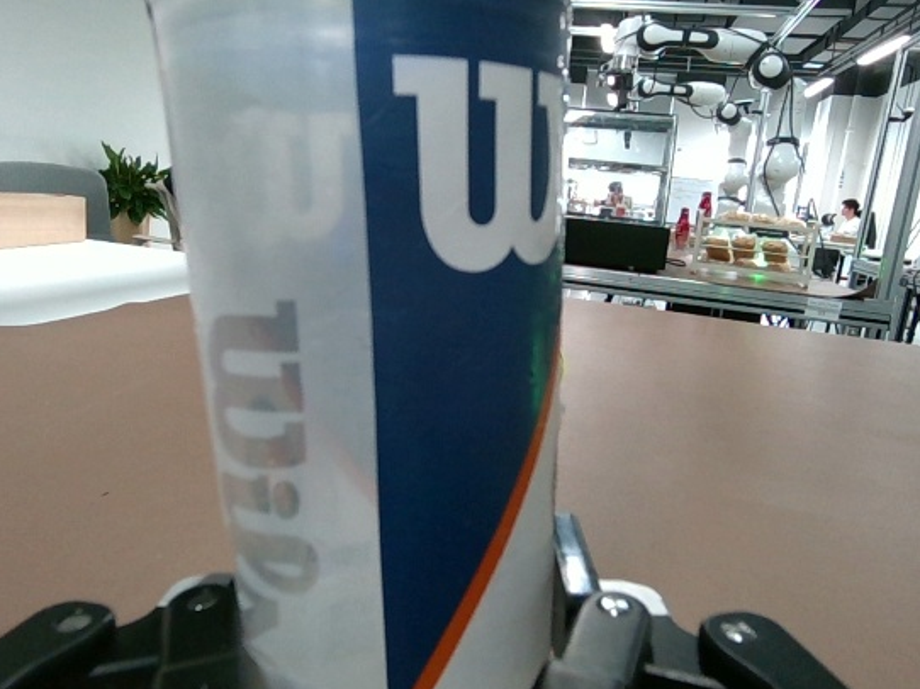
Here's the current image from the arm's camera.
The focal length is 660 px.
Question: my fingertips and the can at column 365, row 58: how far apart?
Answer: 5.0 in.

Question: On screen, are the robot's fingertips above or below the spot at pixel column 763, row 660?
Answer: Above.

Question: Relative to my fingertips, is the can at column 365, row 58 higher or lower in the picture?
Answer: Higher.

